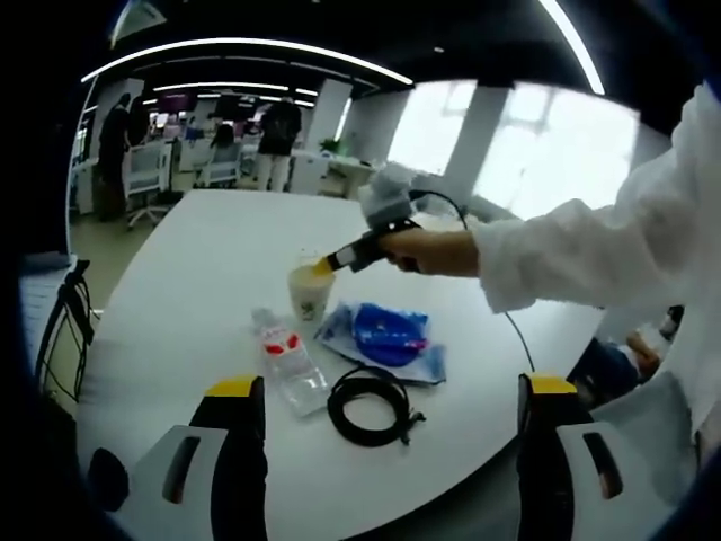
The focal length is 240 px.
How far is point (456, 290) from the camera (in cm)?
68.2
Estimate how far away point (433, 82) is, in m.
3.209
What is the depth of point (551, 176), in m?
1.965
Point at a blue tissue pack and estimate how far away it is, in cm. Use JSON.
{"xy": [374, 335], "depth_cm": 39.4}
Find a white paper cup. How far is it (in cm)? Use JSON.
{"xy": [309, 287], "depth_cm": 33.3}
